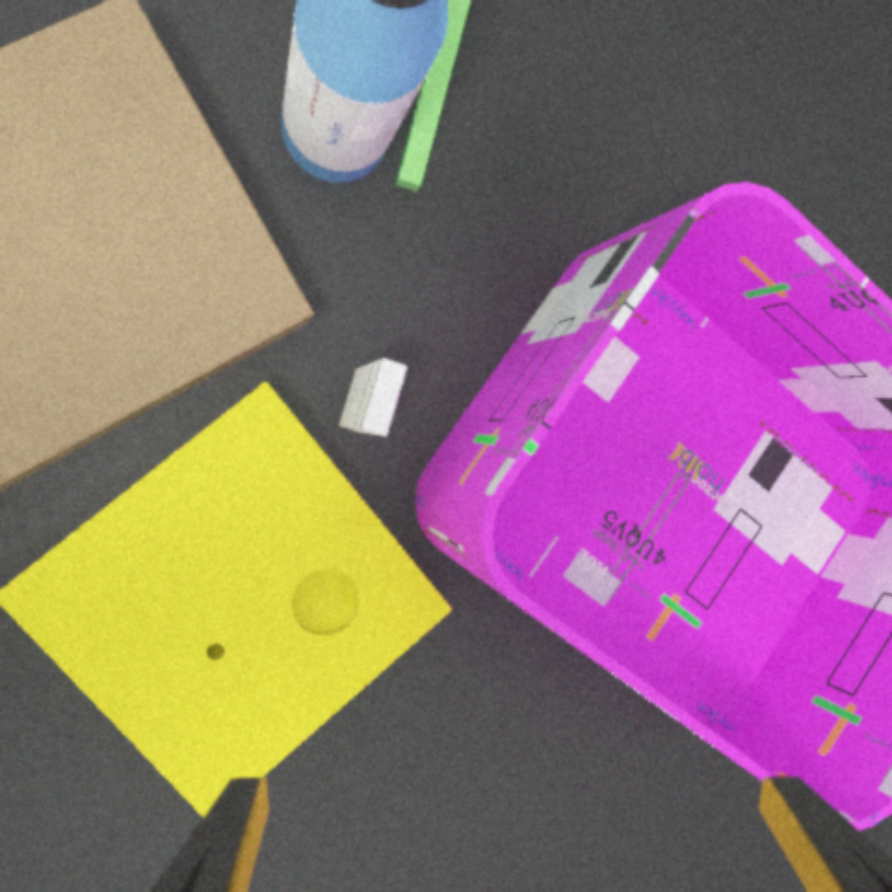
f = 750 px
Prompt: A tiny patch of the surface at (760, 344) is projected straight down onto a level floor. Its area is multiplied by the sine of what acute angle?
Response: approx. 0 degrees

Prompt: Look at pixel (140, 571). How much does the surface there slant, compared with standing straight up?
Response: approx. 90 degrees

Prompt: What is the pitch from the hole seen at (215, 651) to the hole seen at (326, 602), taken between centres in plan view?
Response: approx. 2 inches

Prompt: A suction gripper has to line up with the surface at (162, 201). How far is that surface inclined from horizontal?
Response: approx. 0 degrees

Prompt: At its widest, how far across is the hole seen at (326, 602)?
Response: approx. 1 inch

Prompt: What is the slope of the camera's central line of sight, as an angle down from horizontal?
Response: approx. 74 degrees

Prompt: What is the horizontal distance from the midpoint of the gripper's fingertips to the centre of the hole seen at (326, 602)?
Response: approx. 1 inch

